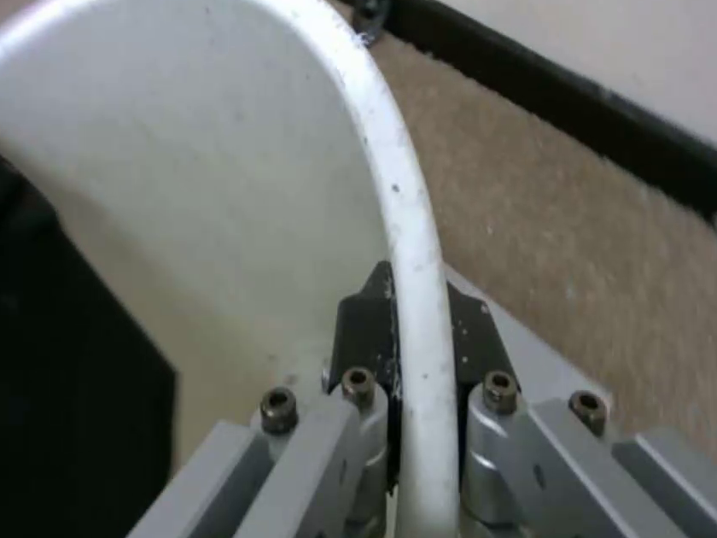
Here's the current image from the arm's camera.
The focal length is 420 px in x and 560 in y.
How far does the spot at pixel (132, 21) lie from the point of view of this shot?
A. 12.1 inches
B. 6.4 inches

B

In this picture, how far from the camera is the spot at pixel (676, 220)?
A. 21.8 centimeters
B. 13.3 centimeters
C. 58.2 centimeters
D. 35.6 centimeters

D

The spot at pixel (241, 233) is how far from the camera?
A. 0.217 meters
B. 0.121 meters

A

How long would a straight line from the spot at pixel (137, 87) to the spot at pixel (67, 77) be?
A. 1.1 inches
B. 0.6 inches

A

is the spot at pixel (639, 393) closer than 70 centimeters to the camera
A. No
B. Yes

B

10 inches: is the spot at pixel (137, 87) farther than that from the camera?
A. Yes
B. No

B

